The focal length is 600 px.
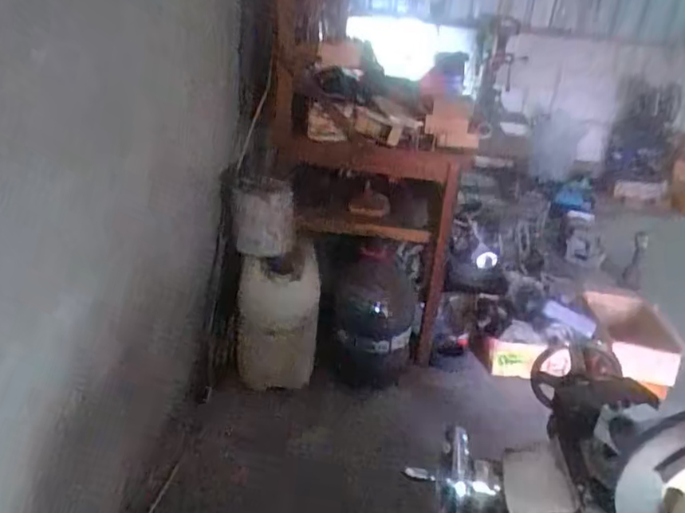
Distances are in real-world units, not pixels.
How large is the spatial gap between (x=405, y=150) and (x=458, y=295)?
71.6 cm

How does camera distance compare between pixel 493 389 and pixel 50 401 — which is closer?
pixel 50 401

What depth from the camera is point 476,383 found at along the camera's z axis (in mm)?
1847

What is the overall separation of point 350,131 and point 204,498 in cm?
103.8

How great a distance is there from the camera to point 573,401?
0.772 m

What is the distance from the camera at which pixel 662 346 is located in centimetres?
176.8

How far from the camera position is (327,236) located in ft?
6.568

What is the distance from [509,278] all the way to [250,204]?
1043mm

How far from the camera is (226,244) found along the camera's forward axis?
1.728 metres

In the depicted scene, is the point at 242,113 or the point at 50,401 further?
the point at 242,113

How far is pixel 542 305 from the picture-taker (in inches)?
80.06

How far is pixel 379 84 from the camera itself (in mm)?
1748

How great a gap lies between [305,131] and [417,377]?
854mm

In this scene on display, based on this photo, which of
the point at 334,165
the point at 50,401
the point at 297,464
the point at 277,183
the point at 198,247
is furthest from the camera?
the point at 334,165

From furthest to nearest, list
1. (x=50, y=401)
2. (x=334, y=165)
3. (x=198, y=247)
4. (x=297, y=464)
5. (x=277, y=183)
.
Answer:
1. (x=334, y=165)
2. (x=198, y=247)
3. (x=277, y=183)
4. (x=297, y=464)
5. (x=50, y=401)

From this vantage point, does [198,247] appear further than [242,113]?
No

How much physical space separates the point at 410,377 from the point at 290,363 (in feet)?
1.232

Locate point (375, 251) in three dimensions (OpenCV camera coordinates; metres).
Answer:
(0.103, -0.016, 1.903)

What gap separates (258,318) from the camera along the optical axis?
1742mm

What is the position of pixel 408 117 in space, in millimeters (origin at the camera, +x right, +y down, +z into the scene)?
(178, -373, 1612)

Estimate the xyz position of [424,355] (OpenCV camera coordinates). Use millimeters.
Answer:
(258, 312, 1887)

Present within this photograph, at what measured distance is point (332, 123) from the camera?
5.759ft

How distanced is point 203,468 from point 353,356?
0.660 metres
